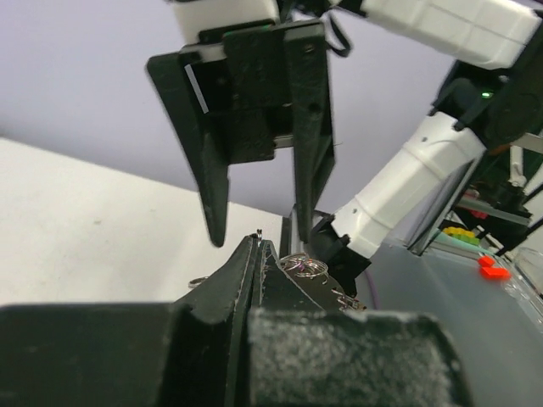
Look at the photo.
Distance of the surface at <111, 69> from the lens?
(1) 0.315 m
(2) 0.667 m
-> (2)
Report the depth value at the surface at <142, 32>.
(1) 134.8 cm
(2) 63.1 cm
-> (2)
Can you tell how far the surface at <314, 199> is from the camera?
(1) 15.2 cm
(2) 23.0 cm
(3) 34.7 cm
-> (2)
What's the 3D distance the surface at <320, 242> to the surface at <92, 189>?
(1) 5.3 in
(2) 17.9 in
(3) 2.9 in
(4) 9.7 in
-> (2)
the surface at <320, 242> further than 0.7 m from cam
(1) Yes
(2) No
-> (2)
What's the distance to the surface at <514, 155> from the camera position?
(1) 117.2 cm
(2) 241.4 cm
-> (1)
